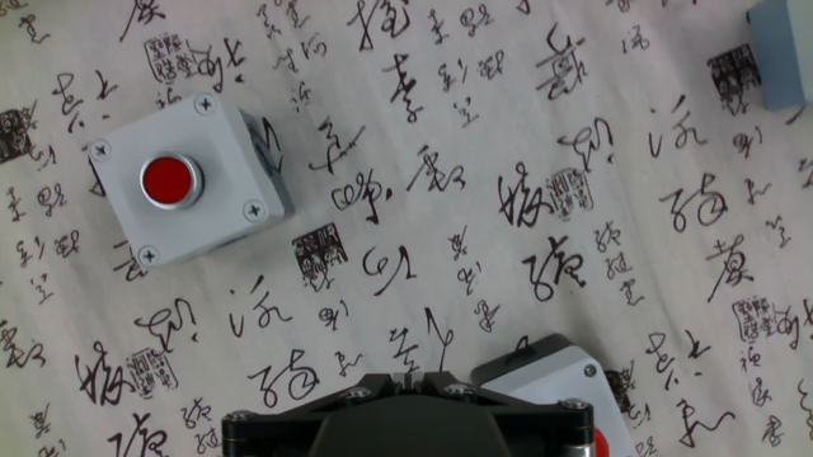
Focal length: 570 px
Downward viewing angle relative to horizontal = 88°
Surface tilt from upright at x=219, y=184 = 88°
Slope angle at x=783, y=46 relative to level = 88°
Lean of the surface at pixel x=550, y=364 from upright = 1°
